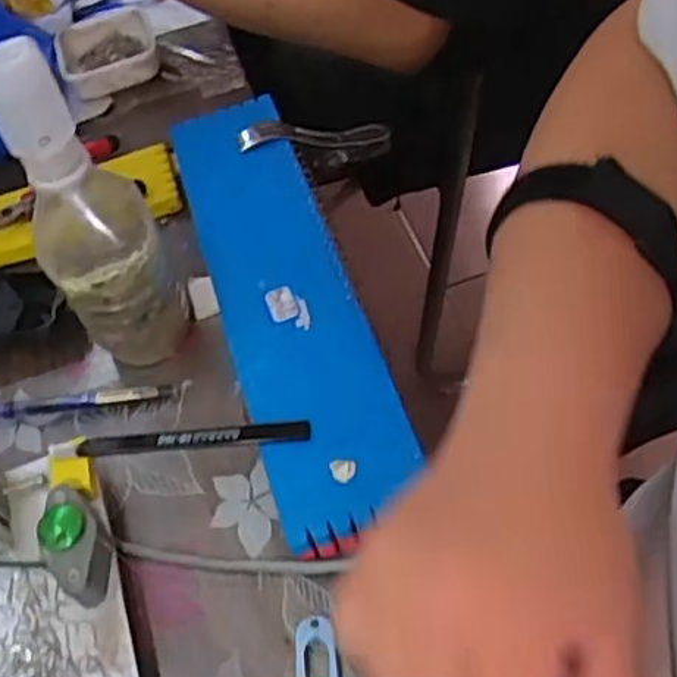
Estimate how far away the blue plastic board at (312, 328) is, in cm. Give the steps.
Endpoints: (209, 112), (353, 543)
Actual size ≈ 27.9 cm
Size in pixels = √((353 - 209)² + (543 - 112)²) = 454 px
Focal length ≈ 860 px
Depth = focal length · actual size / size in pixels = 860 · 27.9 / 454 = 52.9 cm
